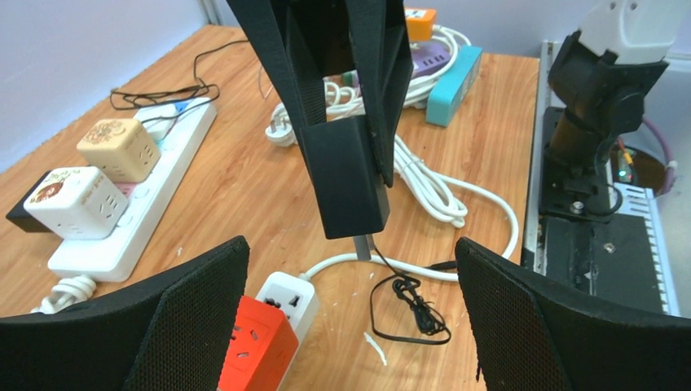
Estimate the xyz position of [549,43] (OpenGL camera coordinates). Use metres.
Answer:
(0.359, 0.282, -0.631)

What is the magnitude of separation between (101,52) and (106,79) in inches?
1.83

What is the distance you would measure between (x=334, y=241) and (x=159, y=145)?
28.3 cm

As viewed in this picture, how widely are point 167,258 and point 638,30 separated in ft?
1.64

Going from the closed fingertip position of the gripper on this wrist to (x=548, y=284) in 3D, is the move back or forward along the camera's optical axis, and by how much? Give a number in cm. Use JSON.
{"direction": "back", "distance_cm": 5.6}

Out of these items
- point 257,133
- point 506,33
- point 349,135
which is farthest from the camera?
point 506,33

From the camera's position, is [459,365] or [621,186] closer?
[459,365]

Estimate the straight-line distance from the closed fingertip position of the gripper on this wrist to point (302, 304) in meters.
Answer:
0.18

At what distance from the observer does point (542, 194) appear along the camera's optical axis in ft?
1.31

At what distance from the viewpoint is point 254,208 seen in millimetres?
430

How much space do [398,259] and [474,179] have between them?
0.15m

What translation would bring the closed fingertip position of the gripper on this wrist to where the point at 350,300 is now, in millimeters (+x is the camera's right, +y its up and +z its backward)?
(0, -81, -193)

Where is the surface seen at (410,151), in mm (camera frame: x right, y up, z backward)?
(79, 64, -473)

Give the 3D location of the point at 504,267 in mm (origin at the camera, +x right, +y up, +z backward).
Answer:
(47, -21, -107)

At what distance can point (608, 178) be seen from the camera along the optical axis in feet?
1.35

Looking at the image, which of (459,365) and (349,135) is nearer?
(349,135)

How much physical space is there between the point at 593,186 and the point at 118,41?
812 millimetres

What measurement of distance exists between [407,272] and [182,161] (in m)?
0.33

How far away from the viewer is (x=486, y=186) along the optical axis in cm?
42.2

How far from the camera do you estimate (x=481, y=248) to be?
0.415 ft

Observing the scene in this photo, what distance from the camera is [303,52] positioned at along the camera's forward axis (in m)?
0.17

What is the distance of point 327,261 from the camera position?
0.36 metres

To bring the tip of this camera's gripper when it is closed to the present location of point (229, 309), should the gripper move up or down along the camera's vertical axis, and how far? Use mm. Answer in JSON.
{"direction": "down", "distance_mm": 22}

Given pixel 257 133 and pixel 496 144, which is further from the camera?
pixel 257 133

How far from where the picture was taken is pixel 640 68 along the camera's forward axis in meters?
0.31

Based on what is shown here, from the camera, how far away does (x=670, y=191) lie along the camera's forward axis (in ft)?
1.29

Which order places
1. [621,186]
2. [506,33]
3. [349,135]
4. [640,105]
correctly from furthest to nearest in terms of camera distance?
[506,33]
[621,186]
[640,105]
[349,135]
